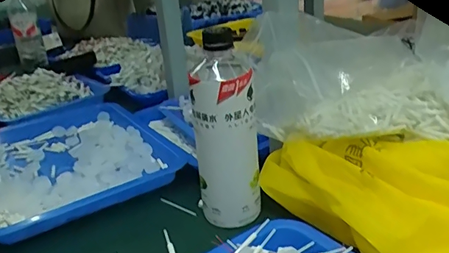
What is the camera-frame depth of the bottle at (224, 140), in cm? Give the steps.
Opposite edges: (217, 26), (231, 228)
Actual size across the line of sight ≈ 22.0 cm
Size in the image = √((231 − 217)² + (228 − 26)²) = 202 px
Focal length ≈ 460 px
Distance from the camera = focal length × actual size ÷ size in the image = 460 × 22.0 ÷ 202 = 50.1 cm
